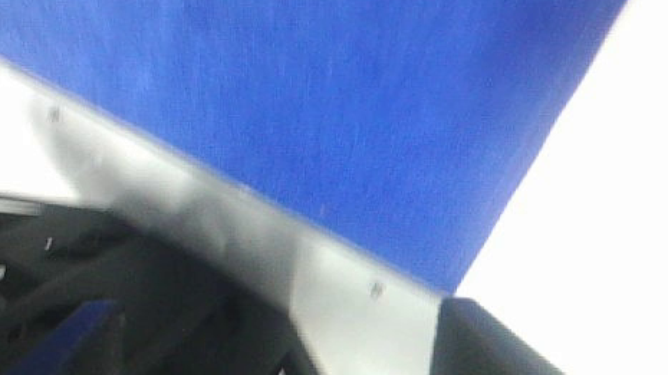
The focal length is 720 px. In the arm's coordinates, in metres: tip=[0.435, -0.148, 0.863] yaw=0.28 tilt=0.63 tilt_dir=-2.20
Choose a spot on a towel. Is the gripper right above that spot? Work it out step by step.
Towel: at (244, 6)
Going straight down, the gripper lands at: (465, 61)
Error right in the image: about -0.065 m
Error up in the image: about -0.002 m
Image right, in the arm's axes = (cos(yaw), sin(yaw)) = (cos(0.28), sin(0.28)) = (0.961, 0.276)
Image up, in the arm's axes = (-sin(yaw), cos(yaw)) = (-0.276, 0.961)
Move = error right * image right + error up * image up = -0.065 * (0.961, 0.276) + (-0.002) * (-0.276, 0.961) = (-0.062, -0.020) m
New position = tip + move = (0.435, -0.148) + (-0.062, -0.020) = (0.373, -0.168) m
Length of the move = sqrt((-0.062)^2 + (-0.020)^2) = 0.065 m
Lined up (within 0.02 m)? 0.065 >= 0.02, so no
